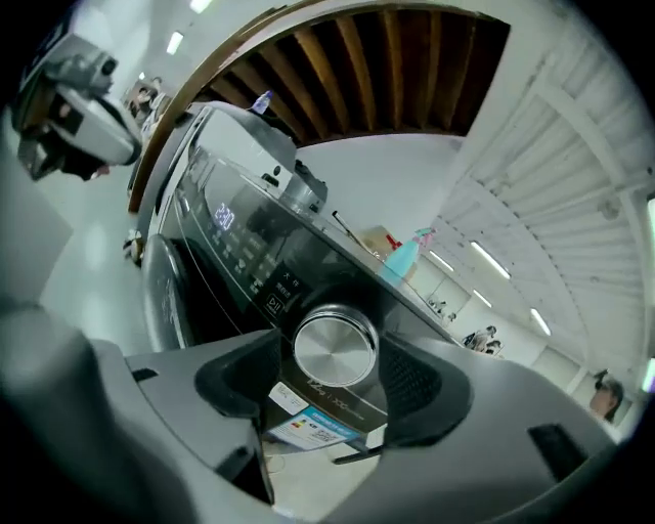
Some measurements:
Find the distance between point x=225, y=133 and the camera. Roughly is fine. 431mm.
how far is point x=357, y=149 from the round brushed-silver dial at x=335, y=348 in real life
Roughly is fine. 1904mm.
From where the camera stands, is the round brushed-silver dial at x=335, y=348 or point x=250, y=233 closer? The round brushed-silver dial at x=335, y=348.
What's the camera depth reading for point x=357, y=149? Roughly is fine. 1496mm.
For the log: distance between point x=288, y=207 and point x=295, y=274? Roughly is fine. 60mm.
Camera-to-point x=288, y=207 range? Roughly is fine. 132mm.
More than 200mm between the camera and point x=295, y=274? No.
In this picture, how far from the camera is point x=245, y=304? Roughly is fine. 140mm.
